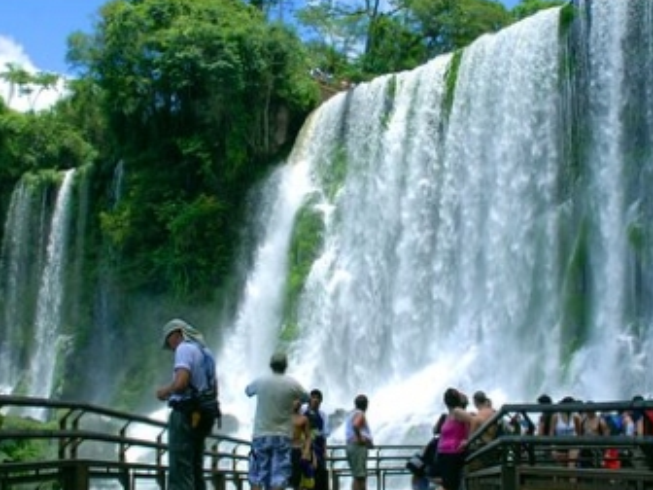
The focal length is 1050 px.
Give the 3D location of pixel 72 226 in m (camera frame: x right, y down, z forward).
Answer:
(-10.41, -0.76, 43.43)

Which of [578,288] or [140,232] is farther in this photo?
[140,232]

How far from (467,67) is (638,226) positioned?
7.24 m

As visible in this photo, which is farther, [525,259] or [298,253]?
[298,253]

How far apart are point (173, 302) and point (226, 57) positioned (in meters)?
8.94

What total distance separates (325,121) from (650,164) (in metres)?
13.2

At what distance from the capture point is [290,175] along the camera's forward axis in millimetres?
35163

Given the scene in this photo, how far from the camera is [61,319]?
43050 millimetres

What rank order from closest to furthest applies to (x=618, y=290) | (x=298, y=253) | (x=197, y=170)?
(x=618, y=290), (x=298, y=253), (x=197, y=170)

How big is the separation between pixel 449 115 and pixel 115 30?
1575cm

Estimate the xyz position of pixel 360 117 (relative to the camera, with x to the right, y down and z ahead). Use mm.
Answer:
(1065, -3980, 32814)

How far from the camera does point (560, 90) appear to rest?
84.2ft

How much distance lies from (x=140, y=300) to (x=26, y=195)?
957 centimetres

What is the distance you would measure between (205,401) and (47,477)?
1512 millimetres

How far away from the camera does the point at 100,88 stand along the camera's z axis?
138 ft

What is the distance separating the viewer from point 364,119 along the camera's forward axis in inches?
1281

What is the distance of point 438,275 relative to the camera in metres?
27.5

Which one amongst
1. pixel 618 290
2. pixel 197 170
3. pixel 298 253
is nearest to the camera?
pixel 618 290

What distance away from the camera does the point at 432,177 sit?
93.9 feet

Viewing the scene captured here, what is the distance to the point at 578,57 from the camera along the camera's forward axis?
25374 mm

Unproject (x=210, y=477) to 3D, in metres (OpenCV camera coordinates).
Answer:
(-1.15, 2.32, 10.58)

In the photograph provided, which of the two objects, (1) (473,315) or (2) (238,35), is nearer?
(1) (473,315)

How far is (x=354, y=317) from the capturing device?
95.1ft
